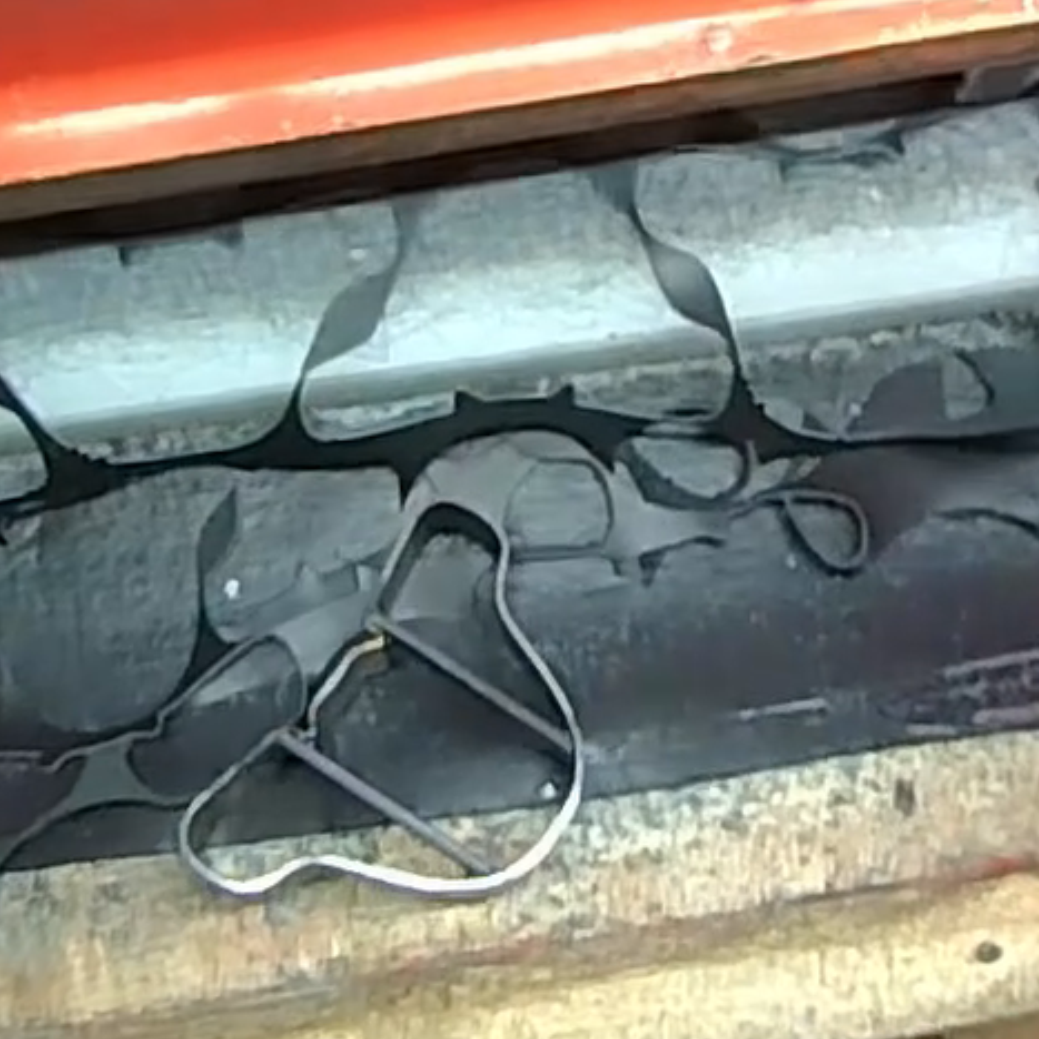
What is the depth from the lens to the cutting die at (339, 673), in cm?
46.1
